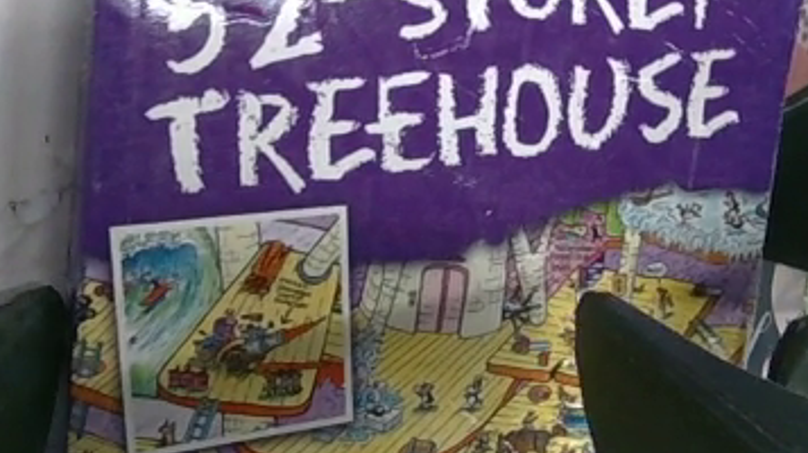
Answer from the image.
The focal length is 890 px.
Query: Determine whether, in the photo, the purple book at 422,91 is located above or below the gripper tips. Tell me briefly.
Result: The purple book at 422,91 appears above the gripper tips in the photo.
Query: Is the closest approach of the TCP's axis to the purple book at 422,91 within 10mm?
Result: no
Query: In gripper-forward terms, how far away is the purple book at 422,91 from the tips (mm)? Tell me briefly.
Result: About 29mm, forward only.
